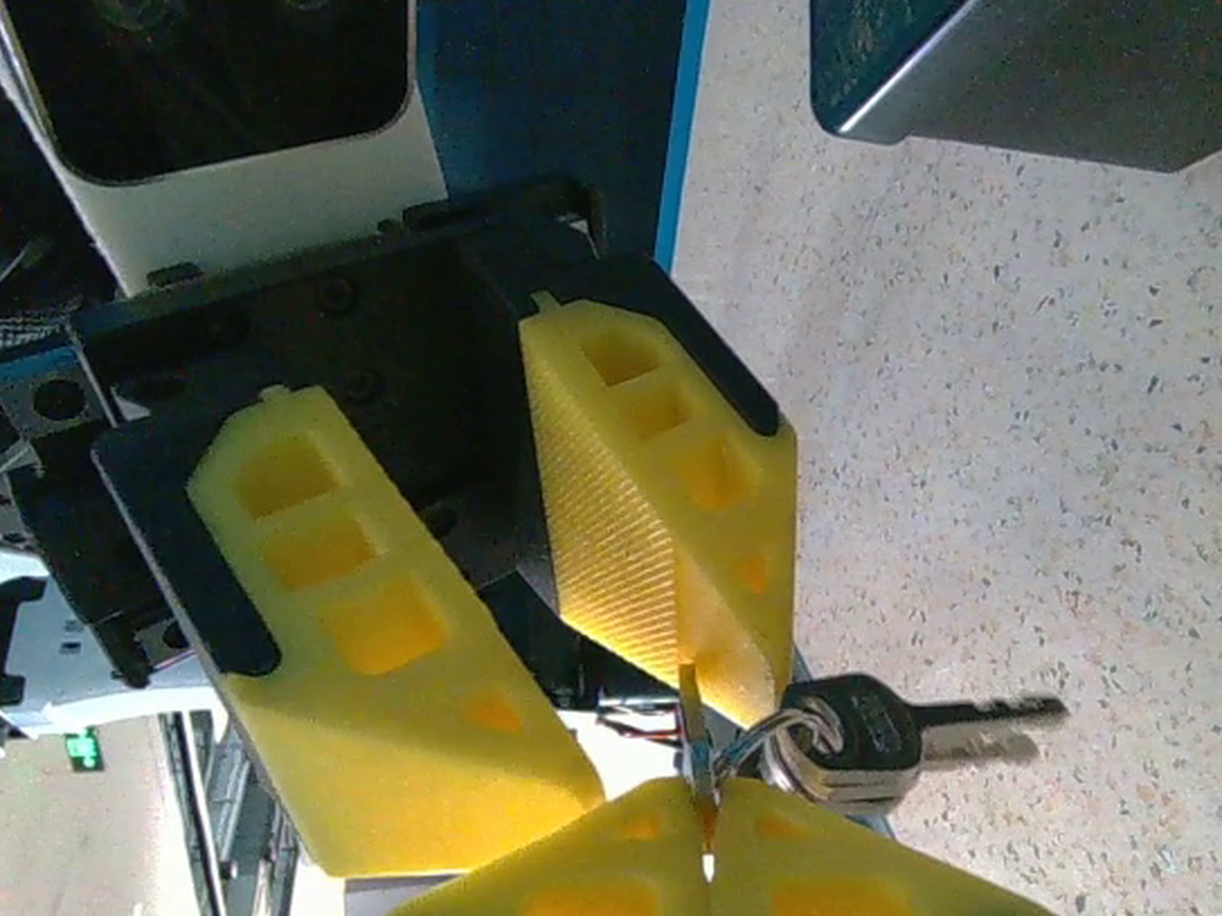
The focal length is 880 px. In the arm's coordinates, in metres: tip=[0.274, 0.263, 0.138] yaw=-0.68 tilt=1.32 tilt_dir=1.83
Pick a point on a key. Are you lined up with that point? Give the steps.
Key: pixel (883, 743)
Spot straight below the gripper: (711, 826)
Offset right in the image ≈ 0.000 m
Offset up in the image ≈ 0.008 m
Image right, in the arm's axes = (cos(yaw), sin(yaw)) = (cos(-0.68), sin(-0.68)) = (0.778, -0.629)
Image up, in the arm's axes = (-sin(yaw), cos(yaw)) = (0.629, 0.778)
Move = offset right × image right + offset up × image up = 0.000 × (0.778, -0.629) + 0.008 × (0.629, 0.778) = (0.005, 0.006) m
Goal = tip + move = (0.274, 0.263) + (0.005, 0.006) = (0.279, 0.269) m
Distance to move = √(0.005² + 0.006²) = 0.008 m
Lined up (within 0.02 m)? 0.008 < 0.02, so yes
